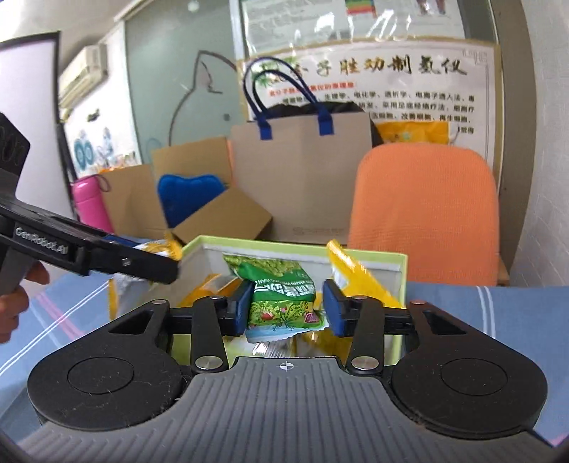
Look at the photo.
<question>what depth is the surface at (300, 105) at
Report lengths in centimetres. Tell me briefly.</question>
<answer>Along the camera's viewing axis, the surface at (300, 105) is 91.1 centimetres out.</answer>
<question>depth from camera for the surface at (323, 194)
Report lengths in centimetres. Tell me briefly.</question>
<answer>In camera coordinates, the surface at (323, 194) has a depth of 75.4 centimetres.</answer>
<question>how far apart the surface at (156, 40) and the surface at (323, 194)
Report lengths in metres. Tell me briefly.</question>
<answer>The 3D distance between the surface at (156, 40) and the surface at (323, 194) comes to 1.271 metres.</answer>
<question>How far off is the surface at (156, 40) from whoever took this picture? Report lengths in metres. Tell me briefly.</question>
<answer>From the viewpoint of this photo, the surface at (156, 40) is 1.057 metres away.</answer>
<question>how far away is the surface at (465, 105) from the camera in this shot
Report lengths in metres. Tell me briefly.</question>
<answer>From the viewpoint of this photo, the surface at (465, 105) is 0.676 metres away.</answer>
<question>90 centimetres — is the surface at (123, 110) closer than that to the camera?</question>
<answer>No</answer>
